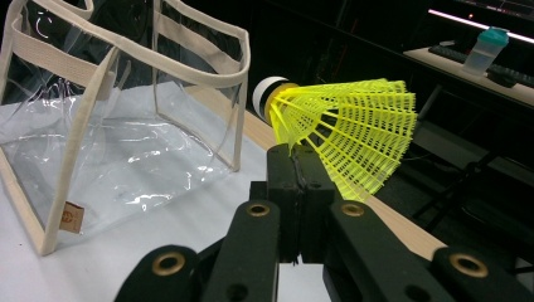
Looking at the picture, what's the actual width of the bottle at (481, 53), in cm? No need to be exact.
8 centimeters.

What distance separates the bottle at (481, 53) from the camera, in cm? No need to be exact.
92 centimeters.

